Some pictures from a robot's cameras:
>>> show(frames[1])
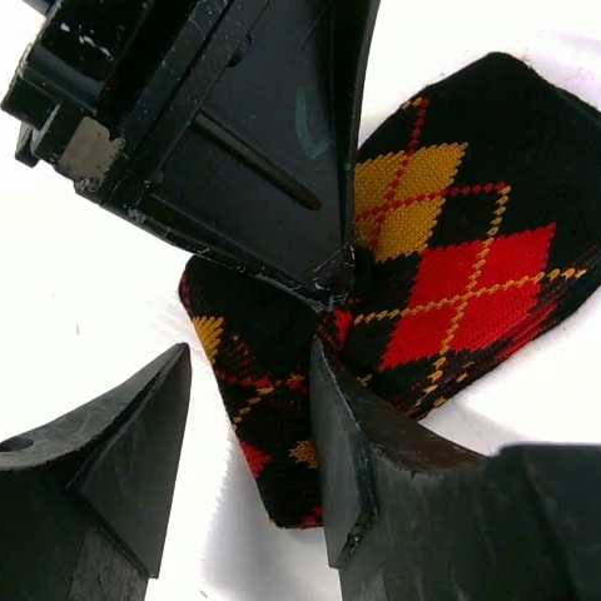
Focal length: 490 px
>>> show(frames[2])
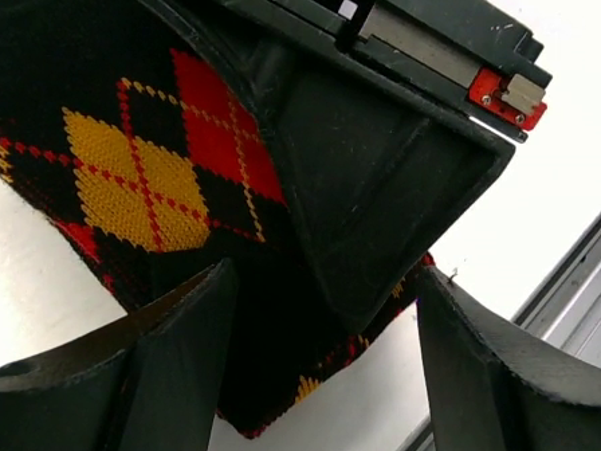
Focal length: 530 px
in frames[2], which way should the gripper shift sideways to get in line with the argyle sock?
left

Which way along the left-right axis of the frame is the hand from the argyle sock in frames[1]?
left

